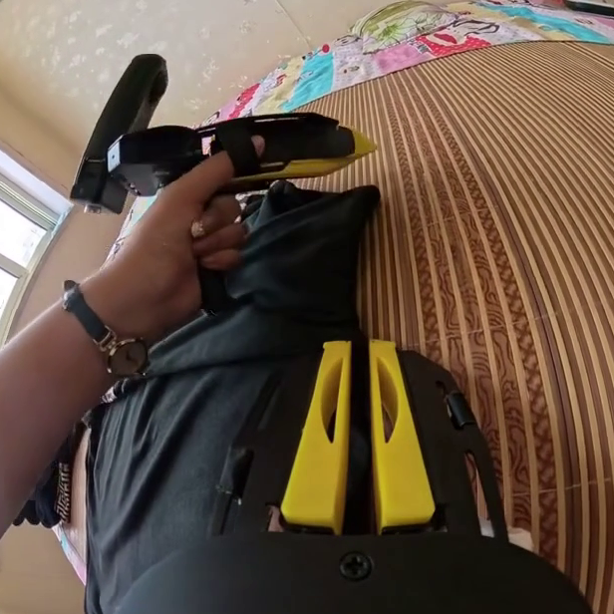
(1) I'm checking: the spot at (x=426, y=134) further than 20in from the camera? Yes or no?
Solution: no
(2) How far does the spot at (x=298, y=433) lie from the point of view of this shot in inches? Reply in plain English.
Solution: 3.0in or so.
(3) Estimate the camera's range to the spot at (x=596, y=310). I need it in inches. Reply in plain English.
Solution: Depth: 3.7in.
